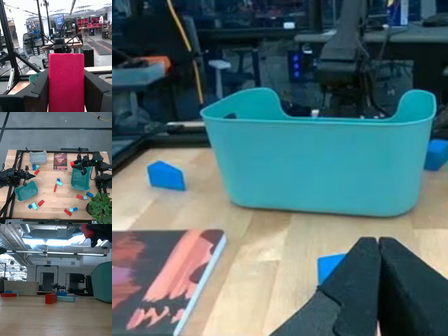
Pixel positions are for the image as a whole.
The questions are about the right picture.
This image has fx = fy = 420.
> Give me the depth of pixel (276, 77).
around 3576 mm
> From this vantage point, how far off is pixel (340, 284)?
around 76 mm
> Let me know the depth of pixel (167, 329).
around 344 mm
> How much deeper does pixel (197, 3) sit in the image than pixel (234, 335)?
around 3123 mm
